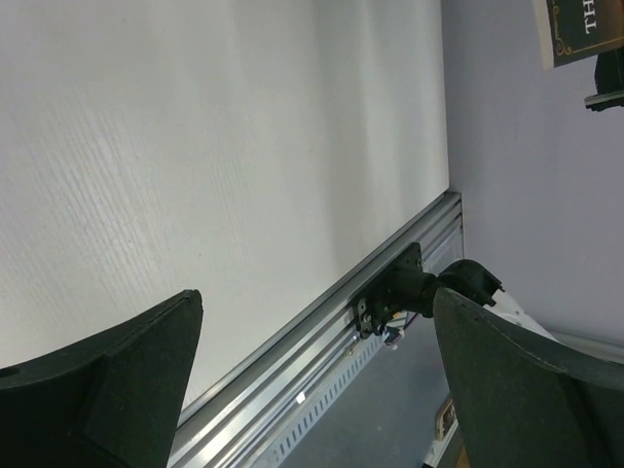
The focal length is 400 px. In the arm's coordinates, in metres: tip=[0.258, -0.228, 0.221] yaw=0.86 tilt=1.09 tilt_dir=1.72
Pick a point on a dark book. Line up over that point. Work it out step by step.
Dark book: pixel (579, 30)
Spot straight below the gripper: (88, 251)
Offset right in the picture ≈ 0.267 m
Offset up in the picture ≈ 0.162 m
Picture right, in the arm's axes = (cos(yaw), sin(yaw)) = (cos(0.86), sin(0.86)) = (0.652, 0.758)
Picture up, in the arm's axes = (-sin(yaw), cos(yaw)) = (-0.758, 0.652)
Move = offset right · picture right + offset up · picture up = 0.267 · (0.652, 0.758) + 0.162 · (-0.758, 0.652) = (0.051, 0.308) m
Goal = tip + move = (0.258, -0.228) + (0.051, 0.308) = (0.309, 0.080) m
Length of the move = √(0.051² + 0.308²) = 0.312 m
Already lined up (within 0.02 m)? 0.312 ≥ 0.02, so no
